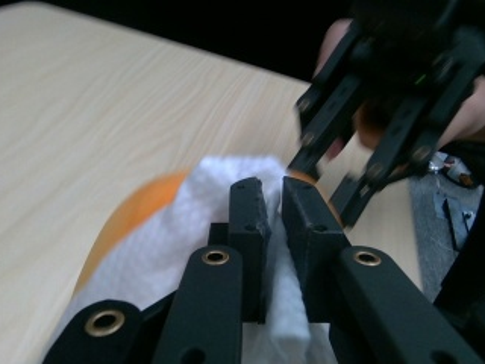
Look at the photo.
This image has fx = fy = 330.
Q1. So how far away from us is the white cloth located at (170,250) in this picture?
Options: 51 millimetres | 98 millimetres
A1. 98 millimetres

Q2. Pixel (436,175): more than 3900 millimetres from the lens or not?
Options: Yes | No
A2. No

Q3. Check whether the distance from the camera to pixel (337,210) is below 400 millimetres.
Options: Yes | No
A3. Yes

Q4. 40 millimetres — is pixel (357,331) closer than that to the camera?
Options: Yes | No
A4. No

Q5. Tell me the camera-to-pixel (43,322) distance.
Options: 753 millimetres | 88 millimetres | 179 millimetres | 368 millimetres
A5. 179 millimetres

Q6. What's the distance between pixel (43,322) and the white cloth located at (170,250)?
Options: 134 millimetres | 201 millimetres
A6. 134 millimetres

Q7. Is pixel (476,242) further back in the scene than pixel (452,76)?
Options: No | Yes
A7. Yes

